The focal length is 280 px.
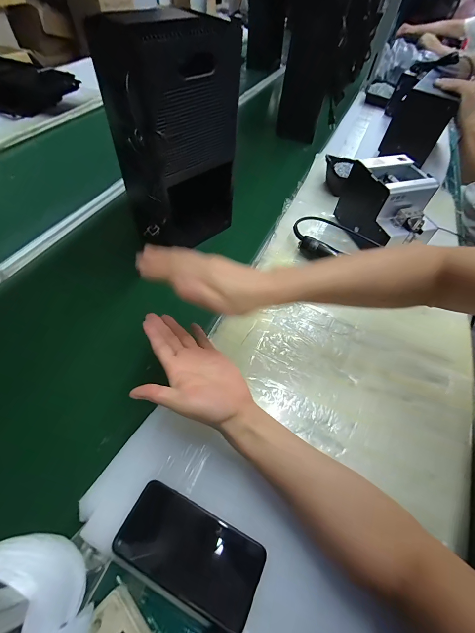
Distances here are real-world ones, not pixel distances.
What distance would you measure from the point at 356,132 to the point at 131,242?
2.947ft

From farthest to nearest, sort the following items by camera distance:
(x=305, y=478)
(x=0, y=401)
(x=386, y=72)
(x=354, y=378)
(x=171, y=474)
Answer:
1. (x=386, y=72)
2. (x=0, y=401)
3. (x=354, y=378)
4. (x=171, y=474)
5. (x=305, y=478)

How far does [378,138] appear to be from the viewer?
104.9 cm

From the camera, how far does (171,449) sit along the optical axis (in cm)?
37.2

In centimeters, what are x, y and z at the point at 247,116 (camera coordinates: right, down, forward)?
(4.7, -92.3, 130.3)

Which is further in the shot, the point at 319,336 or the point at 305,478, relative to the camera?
the point at 319,336

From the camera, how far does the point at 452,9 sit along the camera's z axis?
64.82 inches

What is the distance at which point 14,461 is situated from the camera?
22.85 inches

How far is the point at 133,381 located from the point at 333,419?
1.852 ft

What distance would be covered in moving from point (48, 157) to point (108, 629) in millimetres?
1061

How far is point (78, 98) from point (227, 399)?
1352mm

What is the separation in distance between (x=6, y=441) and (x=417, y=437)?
0.772m

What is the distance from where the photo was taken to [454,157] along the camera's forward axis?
968mm

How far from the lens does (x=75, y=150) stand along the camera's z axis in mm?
875

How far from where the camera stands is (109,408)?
0.740 m

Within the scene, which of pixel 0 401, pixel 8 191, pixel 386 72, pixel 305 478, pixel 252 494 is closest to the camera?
pixel 305 478

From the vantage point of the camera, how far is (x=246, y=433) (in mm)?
313

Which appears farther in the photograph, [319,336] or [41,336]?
[41,336]

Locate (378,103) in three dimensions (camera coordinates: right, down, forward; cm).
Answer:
(60.3, -90.9, 120.5)

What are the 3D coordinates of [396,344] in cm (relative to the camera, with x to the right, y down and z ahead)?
(28.2, 4.9, 50.0)

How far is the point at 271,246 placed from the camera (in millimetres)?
635

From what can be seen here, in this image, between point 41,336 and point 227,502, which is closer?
point 227,502

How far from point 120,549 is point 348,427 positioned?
317 mm
